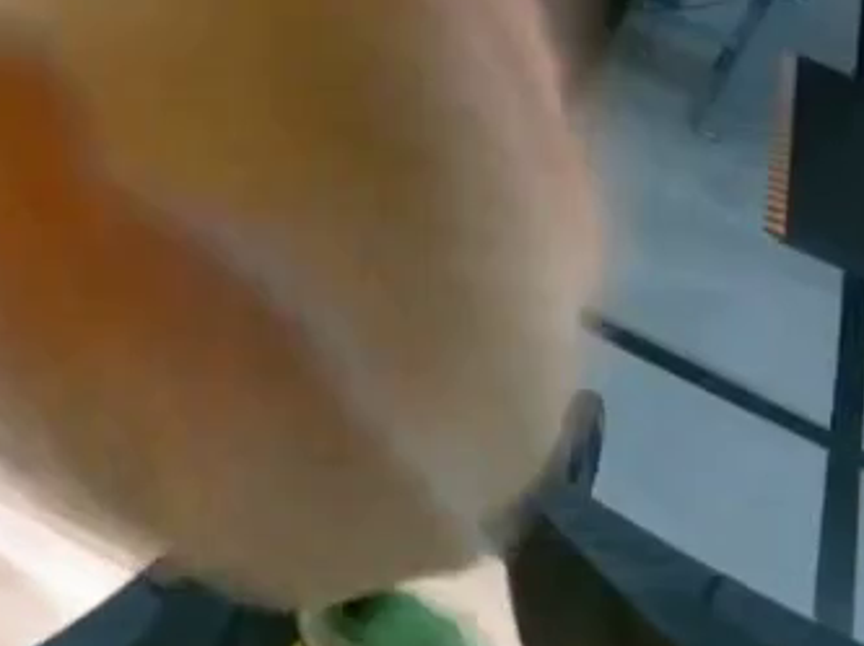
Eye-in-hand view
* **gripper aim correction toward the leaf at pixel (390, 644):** 0.4 cm left; 0.5 cm down
